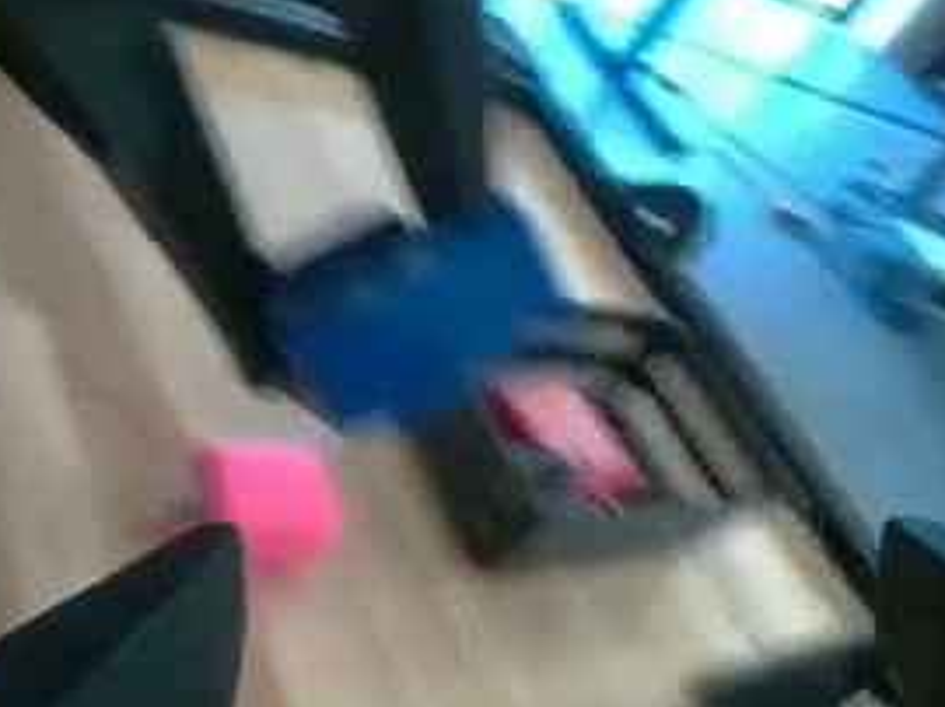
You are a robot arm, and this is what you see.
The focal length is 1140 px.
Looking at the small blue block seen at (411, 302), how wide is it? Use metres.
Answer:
0.034
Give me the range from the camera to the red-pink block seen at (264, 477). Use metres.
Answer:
0.362
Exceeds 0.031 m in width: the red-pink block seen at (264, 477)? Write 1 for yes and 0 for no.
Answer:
1
